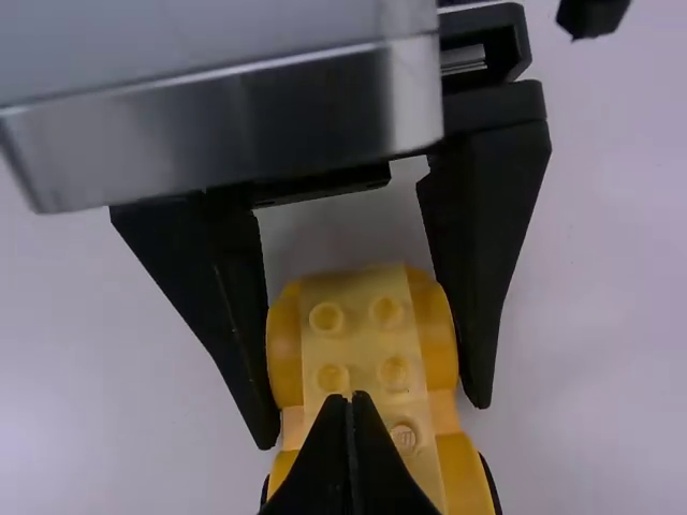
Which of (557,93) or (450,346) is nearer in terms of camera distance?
(450,346)

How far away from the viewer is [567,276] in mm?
152

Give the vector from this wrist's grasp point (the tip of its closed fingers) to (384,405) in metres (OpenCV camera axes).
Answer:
(0.008, -0.002, 0.001)

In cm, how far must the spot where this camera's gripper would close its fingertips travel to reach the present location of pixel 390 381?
1.3

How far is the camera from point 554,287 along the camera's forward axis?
15.1 cm

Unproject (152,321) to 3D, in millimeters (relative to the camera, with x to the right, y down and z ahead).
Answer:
(-72, 22, 158)

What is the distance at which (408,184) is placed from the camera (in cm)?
17.6

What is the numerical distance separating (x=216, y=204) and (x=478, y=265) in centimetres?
6.6

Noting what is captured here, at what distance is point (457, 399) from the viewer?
137 millimetres

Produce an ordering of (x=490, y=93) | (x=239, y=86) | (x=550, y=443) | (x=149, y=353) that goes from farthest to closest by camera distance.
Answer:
(x=149, y=353) → (x=550, y=443) → (x=490, y=93) → (x=239, y=86)

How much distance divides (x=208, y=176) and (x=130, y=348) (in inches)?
4.78

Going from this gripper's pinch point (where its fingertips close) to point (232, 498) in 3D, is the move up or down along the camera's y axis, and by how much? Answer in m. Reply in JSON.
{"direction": "down", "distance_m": 0.038}

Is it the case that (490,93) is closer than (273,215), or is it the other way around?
(490,93)

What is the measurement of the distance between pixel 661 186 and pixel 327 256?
0.445 feet

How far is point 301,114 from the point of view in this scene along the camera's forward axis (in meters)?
0.055

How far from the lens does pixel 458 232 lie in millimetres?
107

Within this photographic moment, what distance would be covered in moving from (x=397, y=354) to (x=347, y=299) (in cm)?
1.8

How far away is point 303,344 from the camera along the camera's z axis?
0.103 metres

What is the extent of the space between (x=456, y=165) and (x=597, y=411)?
0.093 m

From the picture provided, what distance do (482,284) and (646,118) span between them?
139 mm

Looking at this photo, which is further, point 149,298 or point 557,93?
point 557,93

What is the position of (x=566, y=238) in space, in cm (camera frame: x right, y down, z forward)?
(8.4, -0.9, 15.9)

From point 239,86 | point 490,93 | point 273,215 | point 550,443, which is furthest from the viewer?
point 273,215

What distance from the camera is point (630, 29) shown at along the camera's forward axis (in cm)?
20.7

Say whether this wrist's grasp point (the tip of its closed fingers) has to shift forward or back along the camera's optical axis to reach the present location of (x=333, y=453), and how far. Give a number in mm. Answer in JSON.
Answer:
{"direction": "back", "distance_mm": 28}

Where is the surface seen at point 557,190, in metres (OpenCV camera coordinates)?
(0.086, -0.029, 0.169)

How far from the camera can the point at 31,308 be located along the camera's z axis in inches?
6.50
